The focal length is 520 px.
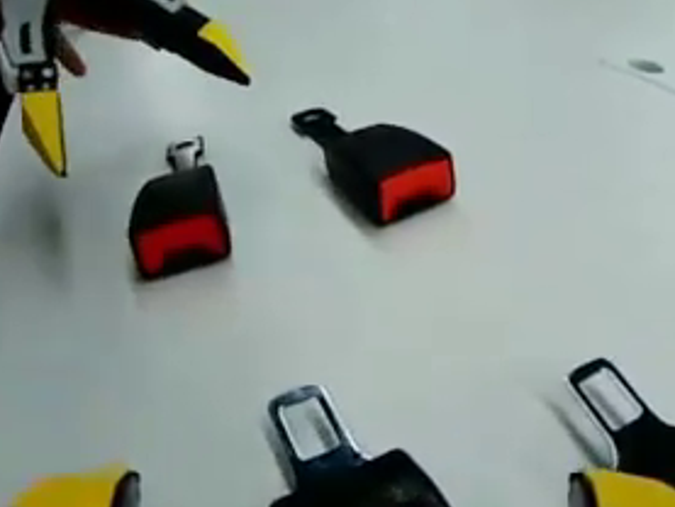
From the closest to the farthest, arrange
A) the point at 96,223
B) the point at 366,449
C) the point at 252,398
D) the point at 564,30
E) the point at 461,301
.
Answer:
the point at 366,449 < the point at 252,398 < the point at 461,301 < the point at 96,223 < the point at 564,30

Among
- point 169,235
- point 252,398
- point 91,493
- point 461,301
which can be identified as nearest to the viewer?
point 91,493

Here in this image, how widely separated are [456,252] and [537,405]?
9.3 centimetres

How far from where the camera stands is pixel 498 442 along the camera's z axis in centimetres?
16.5

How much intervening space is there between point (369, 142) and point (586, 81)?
249 mm

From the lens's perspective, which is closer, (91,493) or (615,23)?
(91,493)

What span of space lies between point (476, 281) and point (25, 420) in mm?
214

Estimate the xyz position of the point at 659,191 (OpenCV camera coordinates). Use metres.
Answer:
(0.194, -0.037, 0.265)

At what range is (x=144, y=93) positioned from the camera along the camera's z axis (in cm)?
49.3

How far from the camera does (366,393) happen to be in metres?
0.189

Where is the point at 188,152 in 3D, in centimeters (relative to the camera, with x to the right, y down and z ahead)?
(-10.6, -7.2, 35.3)

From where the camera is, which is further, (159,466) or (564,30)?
(564,30)

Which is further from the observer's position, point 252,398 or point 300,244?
point 300,244

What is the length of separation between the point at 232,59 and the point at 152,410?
218mm

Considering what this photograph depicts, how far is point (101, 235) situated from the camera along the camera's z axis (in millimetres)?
295

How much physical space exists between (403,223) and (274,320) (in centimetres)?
8.9

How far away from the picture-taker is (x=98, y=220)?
0.308m

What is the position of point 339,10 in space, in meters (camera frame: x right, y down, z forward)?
(0.004, -0.342, 0.669)

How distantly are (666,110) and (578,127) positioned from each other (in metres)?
0.101

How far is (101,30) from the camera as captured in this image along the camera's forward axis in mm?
308

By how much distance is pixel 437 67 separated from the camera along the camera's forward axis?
44.4 cm

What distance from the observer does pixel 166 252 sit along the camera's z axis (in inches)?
9.72

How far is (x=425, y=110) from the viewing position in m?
0.374
